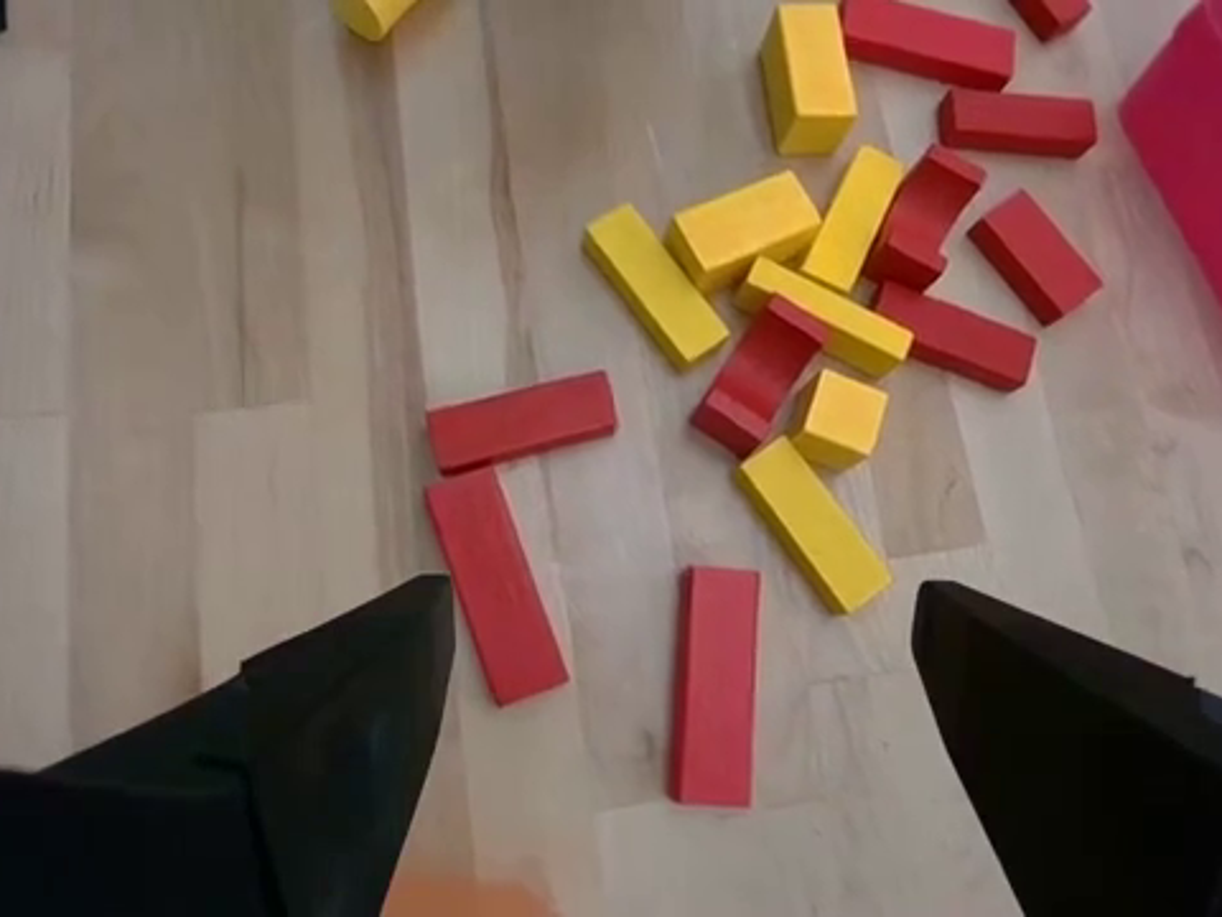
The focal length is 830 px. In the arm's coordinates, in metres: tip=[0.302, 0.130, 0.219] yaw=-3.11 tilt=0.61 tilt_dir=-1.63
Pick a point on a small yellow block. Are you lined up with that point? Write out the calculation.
Small yellow block: at (757, 220)
Going straight down, the gripper lands at: (606, 651)
Gap right in the image ≈ 0.063 m
Gap up in the image ≈ 0.179 m
Image right, in the arm's axes = (cos(yaw), sin(yaw)) = (cos(-3.11), sin(-3.11)) = (-1.000, -0.032)
Image up, in the arm's axes = (-sin(yaw), cos(yaw)) = (0.032, -1.000)
Move = gap right × image right + gap up × image up = 0.063 × (-1.000, -0.032) + 0.179 × (0.032, -1.000) = (-0.057, -0.181) m
New position = tip + move = (0.302, 0.130) + (-0.057, -0.181) = (0.245, -0.051) m
Distance to move = √((-0.057)² + (-0.181)²) = 0.190 m
Lined up (within 0.02 m)? 0.190 ≥ 0.02, so no
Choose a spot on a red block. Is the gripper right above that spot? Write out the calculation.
Red block: at (520, 658)
Going straight down, the gripper lands at: (606, 651)
Gap right in the image ≈ -0.033 m
Gap up in the image ≈ -0.003 m
Image right, in the arm's axes = (cos(yaw), sin(yaw)) = (cos(-3.11), sin(-3.11)) = (-1.000, -0.032)
Image up, in the arm's axes = (-sin(yaw), cos(yaw)) = (0.032, -1.000)
Move = gap right × image right + gap up × image up = -0.033 × (-1.000, -0.032) + (-0.003) × (0.032, -1.000) = (0.033, 0.004) m
New position = tip + move = (0.302, 0.130) + (0.033, 0.004) = (0.335, 0.134) m
Distance to move = √(0.033² + 0.004²) = 0.033 m
Lined up (within 0.02 m)? 0.033 ≥ 0.02, so no
